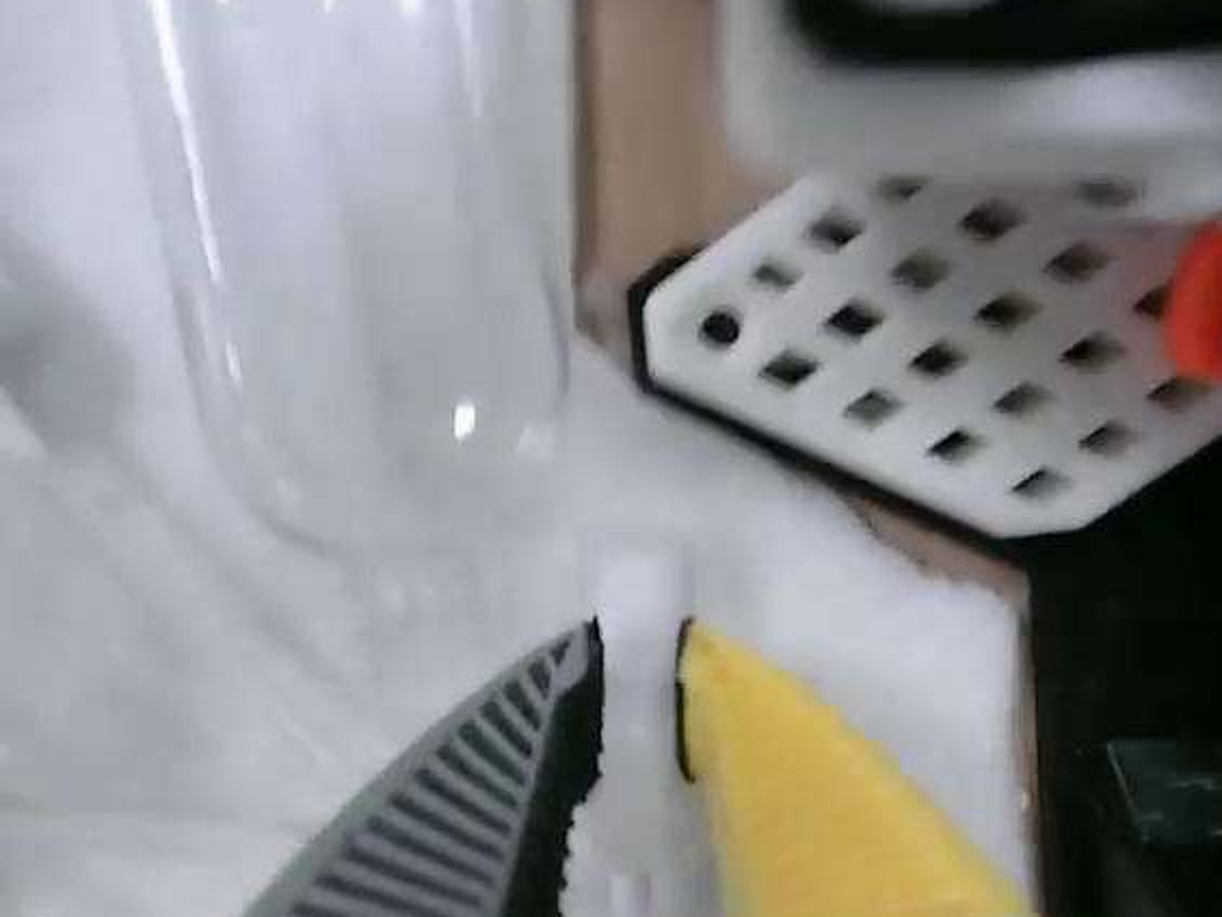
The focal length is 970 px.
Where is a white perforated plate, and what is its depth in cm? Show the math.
Pixel: (954, 344)
Edges: (913, 500), (1003, 191)
Size in the image = √((1003 - 913)² + (500 - 191)²) = 322 px
Real size ≈ 3.4 cm
Depth = focal length × real size / size in the image = 970 × 3.4 / 322 = 10.2 cm
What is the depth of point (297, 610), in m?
0.139
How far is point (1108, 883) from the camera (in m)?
0.124
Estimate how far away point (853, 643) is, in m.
0.132
